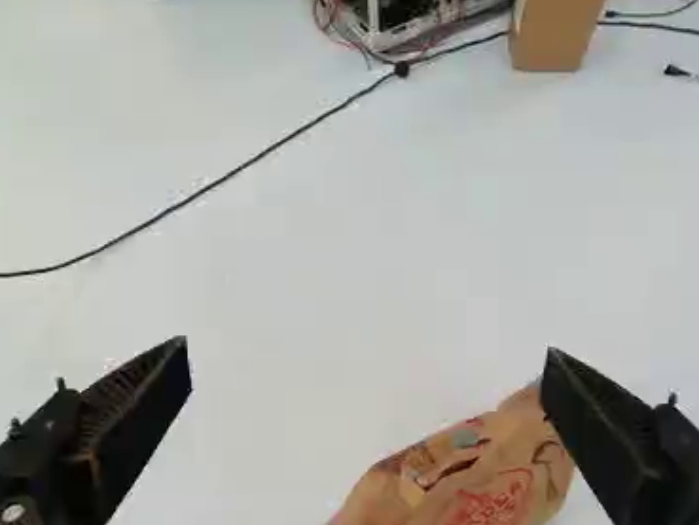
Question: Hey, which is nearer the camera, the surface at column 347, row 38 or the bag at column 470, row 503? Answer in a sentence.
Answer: It's the bag at column 470, row 503.

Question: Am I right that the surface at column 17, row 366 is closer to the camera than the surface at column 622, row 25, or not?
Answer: yes

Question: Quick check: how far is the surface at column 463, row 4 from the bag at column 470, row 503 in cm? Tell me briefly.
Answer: Straight line: 141.4 cm.

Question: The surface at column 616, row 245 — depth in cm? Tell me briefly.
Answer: 98.8 cm.

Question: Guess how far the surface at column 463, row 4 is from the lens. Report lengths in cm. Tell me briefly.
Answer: About 139.9 cm.

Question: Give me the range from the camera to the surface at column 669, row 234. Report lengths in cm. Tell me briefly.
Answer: Roughly 99.0 cm.

